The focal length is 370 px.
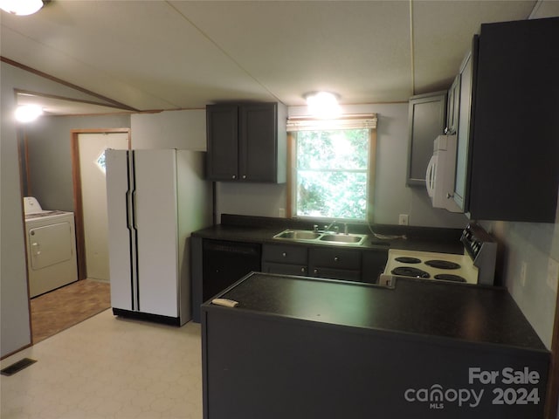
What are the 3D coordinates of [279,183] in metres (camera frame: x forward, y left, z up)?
(3.75, 0.00, 0.26)

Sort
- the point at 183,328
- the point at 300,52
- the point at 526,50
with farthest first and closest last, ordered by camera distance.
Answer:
the point at 183,328
the point at 300,52
the point at 526,50

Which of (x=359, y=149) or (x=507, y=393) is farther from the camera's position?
(x=359, y=149)

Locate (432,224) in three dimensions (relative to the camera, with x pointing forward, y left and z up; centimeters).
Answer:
(335, -139, -14)

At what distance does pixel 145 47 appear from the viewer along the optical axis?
101 inches

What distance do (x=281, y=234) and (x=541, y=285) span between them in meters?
2.30

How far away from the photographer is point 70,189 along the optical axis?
15.6 feet

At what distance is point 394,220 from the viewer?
137 inches

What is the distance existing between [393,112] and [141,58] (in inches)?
86.0

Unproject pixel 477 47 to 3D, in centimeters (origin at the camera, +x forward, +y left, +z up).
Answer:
(137, -73, 60)

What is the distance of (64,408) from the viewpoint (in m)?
2.33

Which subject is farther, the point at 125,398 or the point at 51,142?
the point at 51,142

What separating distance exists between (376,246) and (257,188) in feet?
4.92

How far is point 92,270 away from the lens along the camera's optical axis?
4.88 meters

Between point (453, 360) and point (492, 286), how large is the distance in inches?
29.9

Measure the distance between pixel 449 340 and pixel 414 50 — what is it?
173cm

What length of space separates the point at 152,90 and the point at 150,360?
239 cm

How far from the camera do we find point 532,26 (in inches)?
50.7

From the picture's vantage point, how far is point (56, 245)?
4457mm

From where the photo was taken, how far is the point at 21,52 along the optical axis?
8.99 ft

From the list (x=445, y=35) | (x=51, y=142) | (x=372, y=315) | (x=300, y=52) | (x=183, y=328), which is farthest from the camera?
(x=51, y=142)

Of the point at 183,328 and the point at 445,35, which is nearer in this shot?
the point at 445,35

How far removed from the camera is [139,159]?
11.0 feet
